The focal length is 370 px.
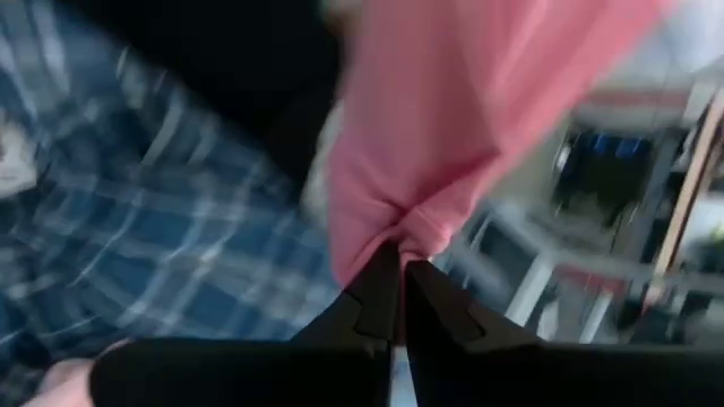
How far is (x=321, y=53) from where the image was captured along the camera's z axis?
0.21 meters

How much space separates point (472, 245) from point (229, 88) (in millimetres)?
1022

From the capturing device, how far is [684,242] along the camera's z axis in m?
2.08

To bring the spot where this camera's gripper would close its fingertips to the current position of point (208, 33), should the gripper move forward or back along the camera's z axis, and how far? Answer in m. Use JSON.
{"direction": "forward", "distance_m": 0.068}

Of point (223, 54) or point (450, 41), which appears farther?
point (223, 54)

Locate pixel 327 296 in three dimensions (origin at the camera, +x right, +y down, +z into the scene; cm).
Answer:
(-1.8, 5.5, 21.4)

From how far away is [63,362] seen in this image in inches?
7.10

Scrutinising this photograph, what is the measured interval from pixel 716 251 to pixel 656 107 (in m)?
1.00

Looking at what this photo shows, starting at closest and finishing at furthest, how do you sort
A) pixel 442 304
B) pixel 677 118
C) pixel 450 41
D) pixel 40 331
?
pixel 442 304
pixel 450 41
pixel 40 331
pixel 677 118

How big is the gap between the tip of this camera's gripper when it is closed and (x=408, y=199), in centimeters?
2.0

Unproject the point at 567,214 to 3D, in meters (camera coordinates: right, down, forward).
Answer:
(1.603, 0.087, 2.801)

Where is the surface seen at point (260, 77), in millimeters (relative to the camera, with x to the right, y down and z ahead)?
(-51, -66, 193)

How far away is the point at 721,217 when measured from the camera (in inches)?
79.67

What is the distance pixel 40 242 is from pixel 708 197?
2883mm

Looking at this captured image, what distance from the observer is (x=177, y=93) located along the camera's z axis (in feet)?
0.58

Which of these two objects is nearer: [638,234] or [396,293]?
[396,293]

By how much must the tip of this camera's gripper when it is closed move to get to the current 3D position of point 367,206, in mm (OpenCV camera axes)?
(-8, -17, 4)

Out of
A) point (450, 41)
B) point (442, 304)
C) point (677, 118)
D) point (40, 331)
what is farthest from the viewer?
point (677, 118)

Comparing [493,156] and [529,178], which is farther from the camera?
[529,178]

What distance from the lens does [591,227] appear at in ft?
8.88

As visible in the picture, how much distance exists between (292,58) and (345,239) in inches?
5.00

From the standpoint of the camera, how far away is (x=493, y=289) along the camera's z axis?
1014 mm

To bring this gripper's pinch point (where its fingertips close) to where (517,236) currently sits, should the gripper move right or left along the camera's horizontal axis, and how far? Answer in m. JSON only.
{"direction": "right", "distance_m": 0.448}

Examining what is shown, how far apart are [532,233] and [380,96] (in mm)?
1037

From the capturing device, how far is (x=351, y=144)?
0.11 meters

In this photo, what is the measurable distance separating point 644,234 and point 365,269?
302.9 centimetres

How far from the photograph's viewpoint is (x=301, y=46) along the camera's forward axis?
20.3cm
